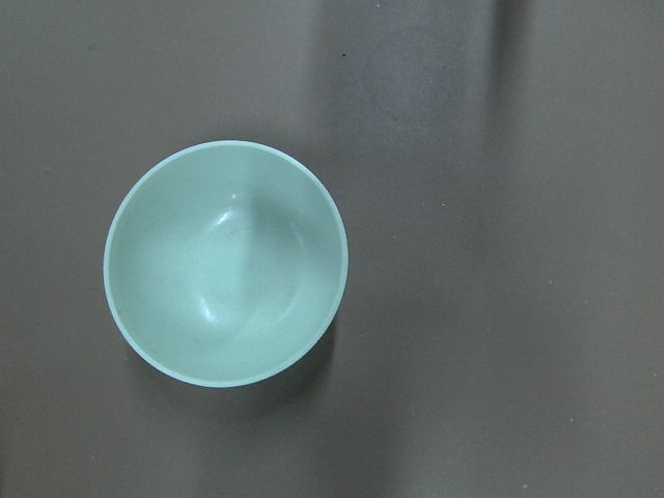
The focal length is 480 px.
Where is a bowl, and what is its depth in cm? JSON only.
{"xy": [226, 249], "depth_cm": 31.2}
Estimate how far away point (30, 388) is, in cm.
31.1
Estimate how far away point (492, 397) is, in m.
0.293
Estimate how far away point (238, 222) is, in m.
0.314
